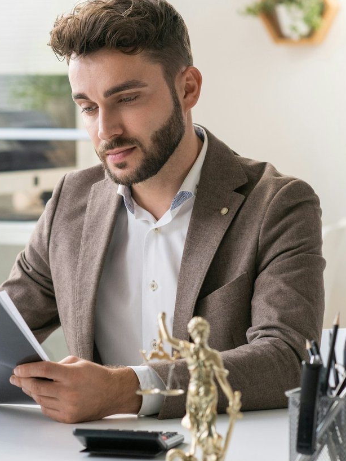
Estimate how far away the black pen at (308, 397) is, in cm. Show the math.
Edges: (314, 341), (304, 454)
Actual size across the line of sight ≈ 12.6 cm
Size in the image = √((314 - 304)² + (454 - 341)²) = 113 px
Focal length ≈ 1140 px
Depth = focal length × actual size / size in the image = 1140 × 12.6 / 113 = 127.1 cm
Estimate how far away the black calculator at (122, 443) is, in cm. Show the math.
Edges: (73, 434), (184, 439)
Actual size across the line of sight ≈ 14.3 cm
Size in the image = √((184 - 73)² + (439 - 434)²) = 111 px
Depth = focal length × actual size / size in the image = 1140 × 14.3 / 111 = 146.9 cm
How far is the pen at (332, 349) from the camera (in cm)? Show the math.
Edges: (337, 314), (328, 384)
Actual size across the line of sight ≈ 8.1 cm
Size in the image = √((337 - 328)² + (384 - 314)²) = 71 px
Depth = focal length × actual size / size in the image = 1140 × 8.1 / 71 = 130.1 cm
